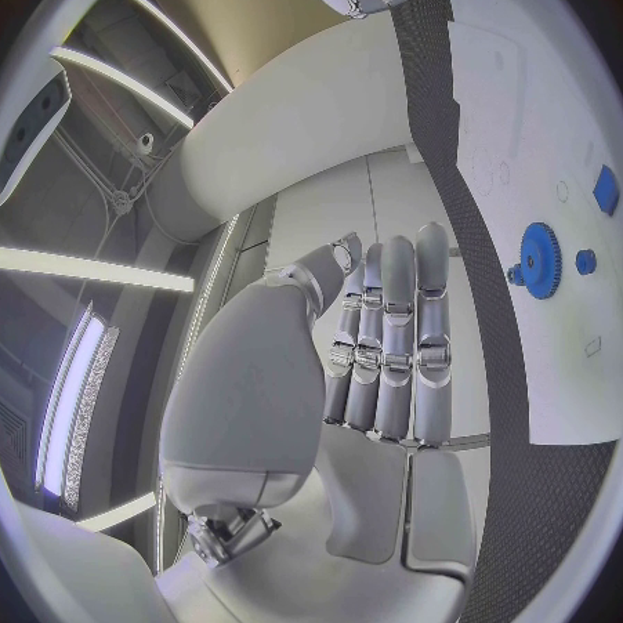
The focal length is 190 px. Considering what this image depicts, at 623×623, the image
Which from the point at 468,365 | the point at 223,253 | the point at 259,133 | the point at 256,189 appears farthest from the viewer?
the point at 223,253

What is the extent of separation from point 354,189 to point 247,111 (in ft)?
2.967

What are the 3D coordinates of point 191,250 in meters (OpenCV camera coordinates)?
(-1.387, -0.570, 1.869)

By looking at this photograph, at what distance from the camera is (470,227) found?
0.273 meters

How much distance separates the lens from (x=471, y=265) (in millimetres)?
300

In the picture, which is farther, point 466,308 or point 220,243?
point 220,243

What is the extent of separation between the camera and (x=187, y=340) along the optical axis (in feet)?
4.522

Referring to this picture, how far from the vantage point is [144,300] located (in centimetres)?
135.6

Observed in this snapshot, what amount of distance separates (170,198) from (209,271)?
2.310 feet

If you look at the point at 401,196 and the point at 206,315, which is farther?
the point at 206,315

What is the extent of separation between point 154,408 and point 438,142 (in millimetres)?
2192

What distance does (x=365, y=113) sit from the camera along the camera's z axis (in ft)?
2.905

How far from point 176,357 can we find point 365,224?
1711mm

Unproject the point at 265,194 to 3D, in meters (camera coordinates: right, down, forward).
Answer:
(-0.364, -0.760, 1.378)

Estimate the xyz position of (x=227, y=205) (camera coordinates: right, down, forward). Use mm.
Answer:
(-737, -752, 1456)

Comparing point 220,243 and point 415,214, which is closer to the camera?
point 415,214

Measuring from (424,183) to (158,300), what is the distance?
8.171ft

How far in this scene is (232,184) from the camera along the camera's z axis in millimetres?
1302

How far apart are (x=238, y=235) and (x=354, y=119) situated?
1577 mm

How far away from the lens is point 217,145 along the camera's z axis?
42.30 inches

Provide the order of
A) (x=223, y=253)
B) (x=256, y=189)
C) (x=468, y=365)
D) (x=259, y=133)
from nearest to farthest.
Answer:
1. (x=468, y=365)
2. (x=259, y=133)
3. (x=256, y=189)
4. (x=223, y=253)

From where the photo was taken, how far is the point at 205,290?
1554mm

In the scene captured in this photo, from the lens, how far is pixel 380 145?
1.045 m
